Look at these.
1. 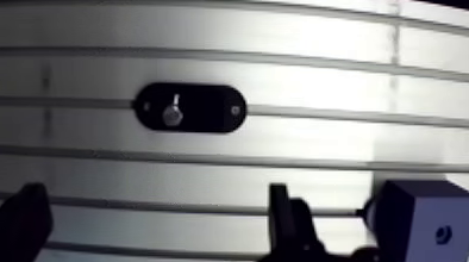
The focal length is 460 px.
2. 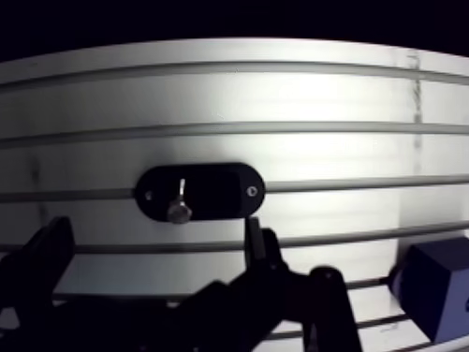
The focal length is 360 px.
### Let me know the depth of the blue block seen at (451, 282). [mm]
252 mm.

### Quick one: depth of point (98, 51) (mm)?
266 mm.

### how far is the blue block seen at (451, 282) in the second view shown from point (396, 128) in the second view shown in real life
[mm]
146 mm.

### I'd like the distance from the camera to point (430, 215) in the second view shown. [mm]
315 mm.

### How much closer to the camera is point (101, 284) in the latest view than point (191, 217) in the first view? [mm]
145 mm.

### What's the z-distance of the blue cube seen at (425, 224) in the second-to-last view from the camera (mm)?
387 mm.

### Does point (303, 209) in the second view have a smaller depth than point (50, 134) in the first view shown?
Yes.

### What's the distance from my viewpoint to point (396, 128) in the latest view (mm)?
302 mm.

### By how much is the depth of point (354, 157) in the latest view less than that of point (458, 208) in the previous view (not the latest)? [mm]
90 mm.

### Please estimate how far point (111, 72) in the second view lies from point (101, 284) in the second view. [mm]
187 mm.

